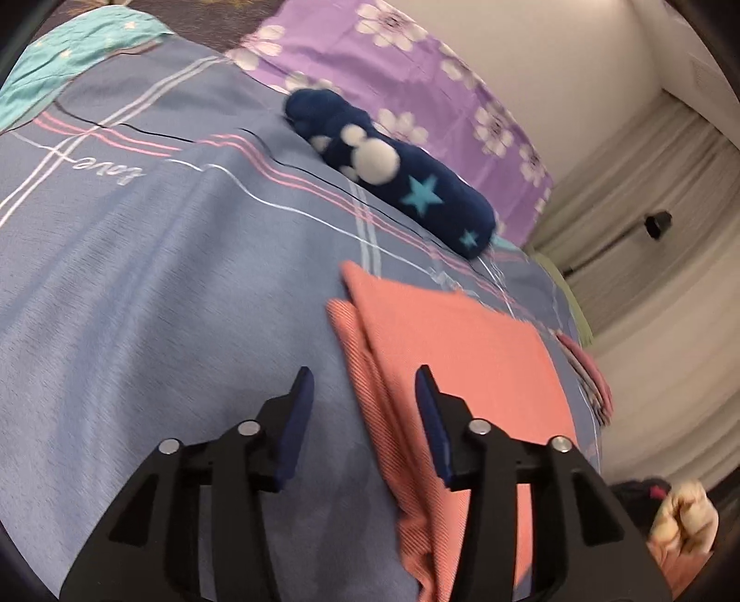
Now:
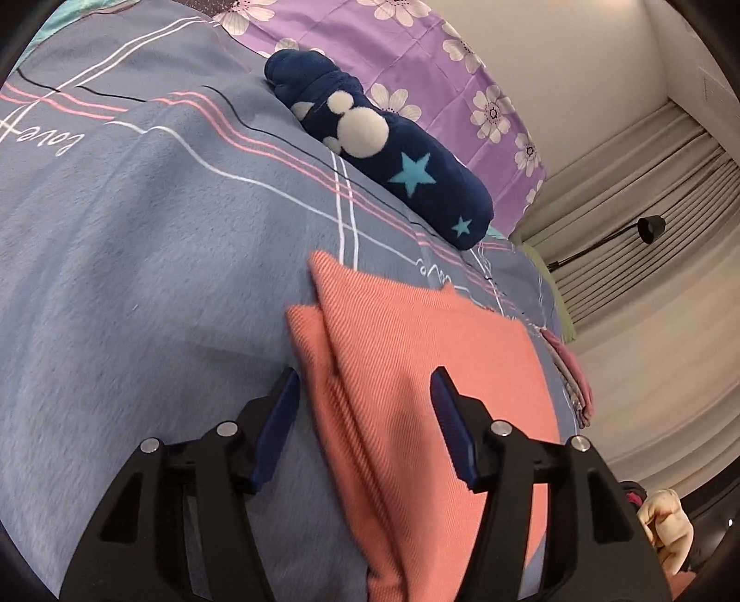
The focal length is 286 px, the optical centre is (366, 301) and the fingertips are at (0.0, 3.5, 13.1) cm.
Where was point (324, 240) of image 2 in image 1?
[351, 254]
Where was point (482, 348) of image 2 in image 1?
[490, 343]
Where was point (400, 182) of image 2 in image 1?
[411, 204]
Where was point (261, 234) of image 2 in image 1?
[301, 250]
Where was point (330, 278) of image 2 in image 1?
[359, 282]
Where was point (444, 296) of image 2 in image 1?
[455, 299]
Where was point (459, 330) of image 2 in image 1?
[469, 329]
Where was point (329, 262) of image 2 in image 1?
[357, 270]
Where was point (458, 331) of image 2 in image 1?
[469, 330]
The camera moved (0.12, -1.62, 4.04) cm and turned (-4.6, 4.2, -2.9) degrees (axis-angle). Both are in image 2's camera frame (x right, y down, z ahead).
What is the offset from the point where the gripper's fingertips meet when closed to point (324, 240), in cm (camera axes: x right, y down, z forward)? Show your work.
Same point in image 1: (351, 254)
Lens distortion: too large to triangulate
Depth ≈ 17.7 cm
Right of the camera ≈ -2.7 cm
Down from the camera ≈ -3.9 cm
Offset = (right, down, depth) − fingertips = (-2.7, -3.9, 17.7) − (0.0, 3.5, 13.1) = (-2.7, -7.4, 4.6) cm
Would closing now pinch that exact spot? no
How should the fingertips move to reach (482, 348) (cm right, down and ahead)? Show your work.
Same point in image 1: (490, 343)
Lens distortion: small
Corrected for the turn = (490, 343) rotated by (4.6, -4.2, 2.9) degrees = (463, 324)
Parallax in y = 324 − 348 = -24 px
Pixels from centre = 324 − 301 = 23 px
Depth = (focal length × move down − pixels from centre × move ahead) ÷ parallax = (286 × (-1.62) − 23 × 4.04) ÷ (-24) = (-463.32 − 92.92) ÷ (-24) = -556.24 ÷ (-24) = 23.2 cm
Right of the camera ≈ 10.1 cm
Down from the camera ≈ 4.2 cm
Offset = (right, down, depth) − fingertips = (10.1, 4.2, 23.2) − (0.0, 3.5, 13.1) = (10.1, 0.7, 10.1) cm
Would closing now pinch that exact spot? no
